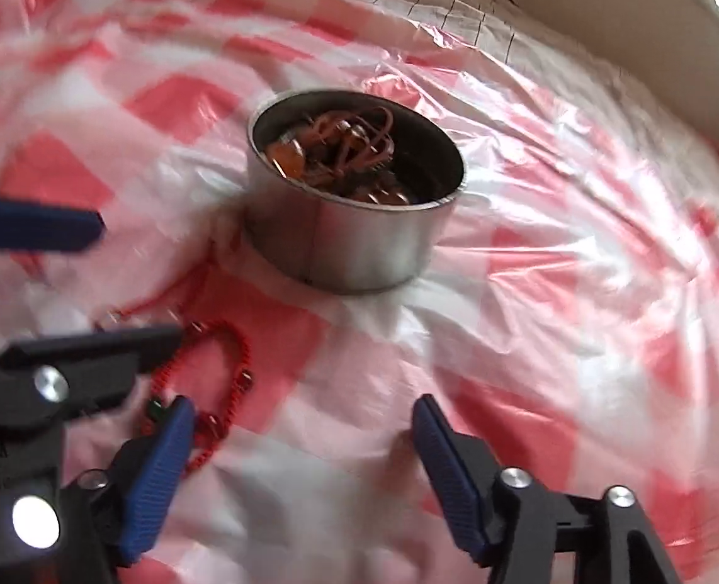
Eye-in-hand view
estimated depth of point (628, 429)	146 mm.
estimated depth of point (298, 555)	95 mm.
point (277, 565) distance from lens	92 mm.
point (88, 158)/point (204, 99) closer to camera	Point (88, 158).
est. distance point (88, 158) to point (298, 555)	183 mm.
spatial distance point (573, 301) to point (277, 565)	185 mm.
distance from camera to point (573, 301)	188 mm.
